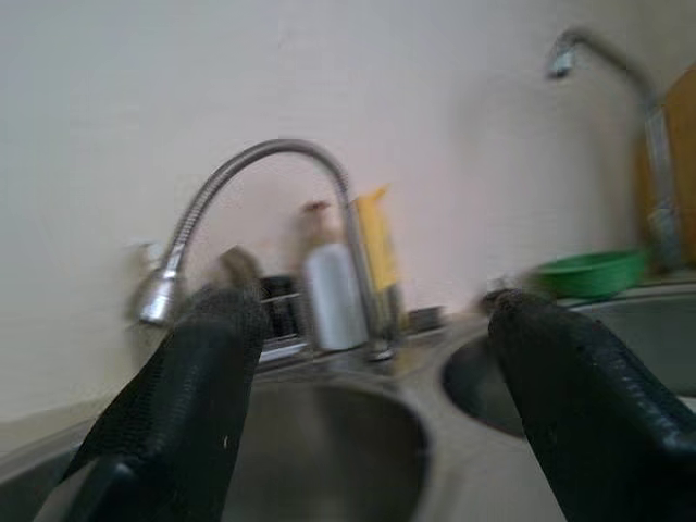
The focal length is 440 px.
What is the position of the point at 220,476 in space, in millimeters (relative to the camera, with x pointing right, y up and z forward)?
(-21, -34, 70)

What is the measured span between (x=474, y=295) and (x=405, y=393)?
0.294m

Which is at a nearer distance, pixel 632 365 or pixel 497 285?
pixel 632 365

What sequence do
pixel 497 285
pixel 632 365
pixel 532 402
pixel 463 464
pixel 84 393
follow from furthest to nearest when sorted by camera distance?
pixel 497 285 > pixel 84 393 > pixel 463 464 > pixel 532 402 > pixel 632 365

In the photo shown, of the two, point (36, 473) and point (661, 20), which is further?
point (661, 20)

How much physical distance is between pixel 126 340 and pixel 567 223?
68.2cm

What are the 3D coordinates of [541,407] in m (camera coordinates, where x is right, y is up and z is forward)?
(0.034, -0.027, 0.081)

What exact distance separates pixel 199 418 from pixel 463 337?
0.507m

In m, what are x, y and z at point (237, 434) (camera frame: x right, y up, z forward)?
(-0.020, -0.031, 0.079)

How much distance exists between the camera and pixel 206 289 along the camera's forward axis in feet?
1.790

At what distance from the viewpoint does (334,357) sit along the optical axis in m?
0.547

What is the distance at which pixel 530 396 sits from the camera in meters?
0.086

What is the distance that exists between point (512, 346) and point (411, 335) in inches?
19.34

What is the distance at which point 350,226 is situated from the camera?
1.661 ft

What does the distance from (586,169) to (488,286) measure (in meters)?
0.285

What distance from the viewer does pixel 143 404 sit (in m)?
0.061

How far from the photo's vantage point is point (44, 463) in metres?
0.395

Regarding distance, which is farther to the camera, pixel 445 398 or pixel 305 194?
pixel 305 194

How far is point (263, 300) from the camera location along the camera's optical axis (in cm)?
53.3

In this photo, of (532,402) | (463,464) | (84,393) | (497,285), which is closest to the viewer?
(532,402)

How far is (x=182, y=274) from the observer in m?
0.359

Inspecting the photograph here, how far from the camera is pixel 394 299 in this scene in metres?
0.483

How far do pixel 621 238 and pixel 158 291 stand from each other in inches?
29.01
